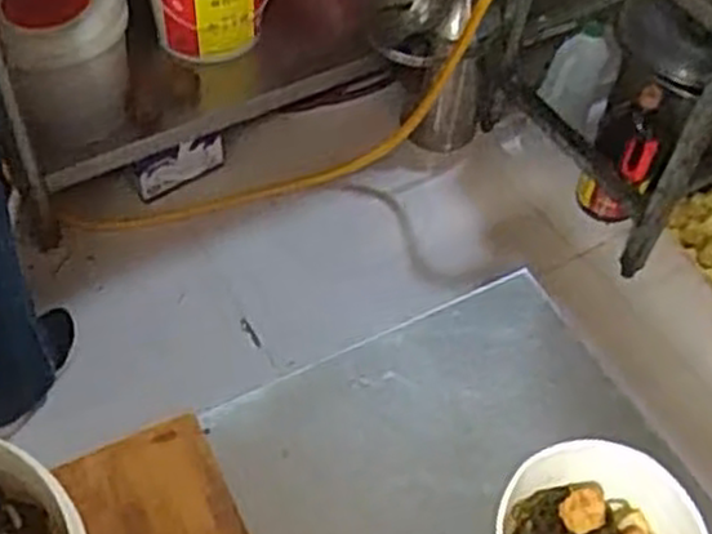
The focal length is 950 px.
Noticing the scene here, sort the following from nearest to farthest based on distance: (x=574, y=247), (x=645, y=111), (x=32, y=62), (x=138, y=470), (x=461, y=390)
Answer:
(x=138, y=470)
(x=461, y=390)
(x=32, y=62)
(x=645, y=111)
(x=574, y=247)

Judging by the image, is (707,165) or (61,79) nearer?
(61,79)

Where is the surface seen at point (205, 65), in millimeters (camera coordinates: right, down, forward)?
(-282, -379, 1753)

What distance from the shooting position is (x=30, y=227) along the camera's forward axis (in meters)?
1.656

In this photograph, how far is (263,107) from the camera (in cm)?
178.0

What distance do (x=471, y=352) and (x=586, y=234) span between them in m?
1.115

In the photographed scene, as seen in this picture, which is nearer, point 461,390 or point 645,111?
point 461,390

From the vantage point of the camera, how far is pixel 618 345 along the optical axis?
177.0 centimetres

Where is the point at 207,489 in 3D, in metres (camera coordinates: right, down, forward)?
(-0.099, 0.147, 0.638)

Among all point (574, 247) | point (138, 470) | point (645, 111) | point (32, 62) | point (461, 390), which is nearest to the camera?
point (138, 470)

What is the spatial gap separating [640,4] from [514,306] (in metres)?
1.245

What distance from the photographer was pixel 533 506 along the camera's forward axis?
63.1cm

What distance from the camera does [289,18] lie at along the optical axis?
5.843 feet

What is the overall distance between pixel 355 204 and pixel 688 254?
60.4cm

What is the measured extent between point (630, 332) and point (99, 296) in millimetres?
954

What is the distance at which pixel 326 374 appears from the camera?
0.729m

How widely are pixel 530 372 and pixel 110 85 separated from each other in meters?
1.070

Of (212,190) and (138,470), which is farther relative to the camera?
(212,190)

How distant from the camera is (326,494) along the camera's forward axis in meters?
0.681

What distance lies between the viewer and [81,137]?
5.229 ft

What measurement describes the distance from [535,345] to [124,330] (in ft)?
3.570

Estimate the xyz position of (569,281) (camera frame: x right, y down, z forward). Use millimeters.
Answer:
(393, 25, 1804)

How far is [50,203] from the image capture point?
164.1 cm
